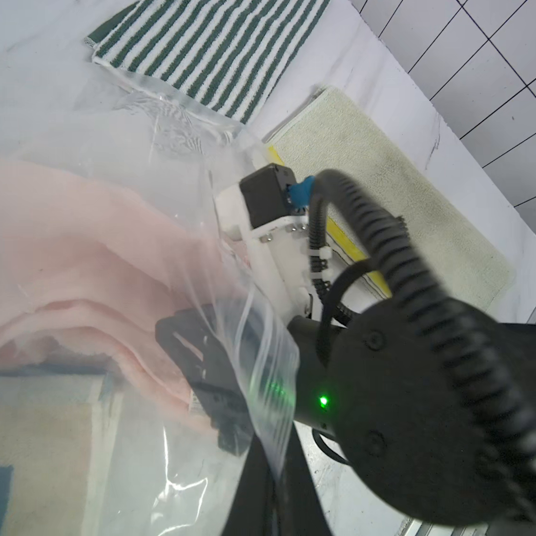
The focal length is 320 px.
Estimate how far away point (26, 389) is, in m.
0.226
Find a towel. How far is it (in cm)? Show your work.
Position in the image: (330, 137)
Opposite edges: (298, 113), (494, 301)
Apparent size = sqrt((494 - 298)^2 + (301 - 113)^2) = 272 px
Actual size: about 34.4 cm
Depth = focal length * actual size / apparent size = 320 * 34.4 / 272 = 40.5 cm
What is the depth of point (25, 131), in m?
0.296
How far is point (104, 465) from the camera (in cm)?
22.8
